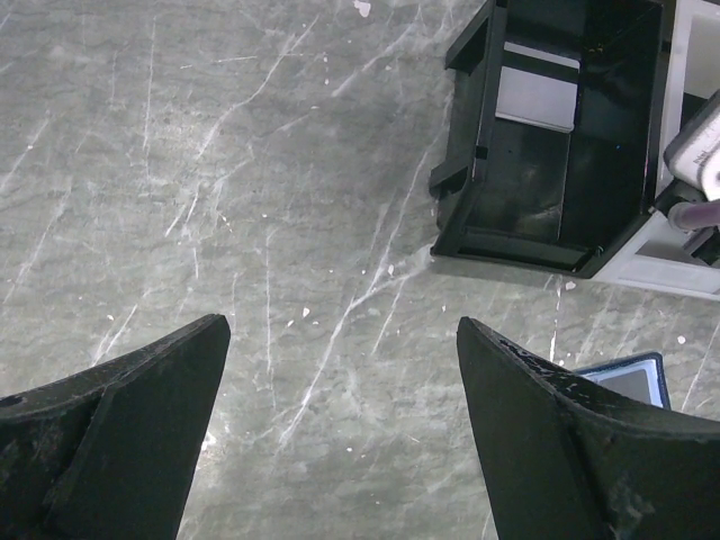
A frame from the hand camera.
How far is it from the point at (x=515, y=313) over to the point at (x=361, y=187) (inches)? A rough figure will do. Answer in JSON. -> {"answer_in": 6}
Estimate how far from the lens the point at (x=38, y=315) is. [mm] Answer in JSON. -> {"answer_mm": 276}
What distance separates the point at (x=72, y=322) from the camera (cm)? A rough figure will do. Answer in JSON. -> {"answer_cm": 28}
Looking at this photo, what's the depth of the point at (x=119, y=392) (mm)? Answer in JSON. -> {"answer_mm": 84}
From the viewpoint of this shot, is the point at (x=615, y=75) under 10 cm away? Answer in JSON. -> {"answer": false}
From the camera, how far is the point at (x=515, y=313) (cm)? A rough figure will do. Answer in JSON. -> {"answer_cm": 33}
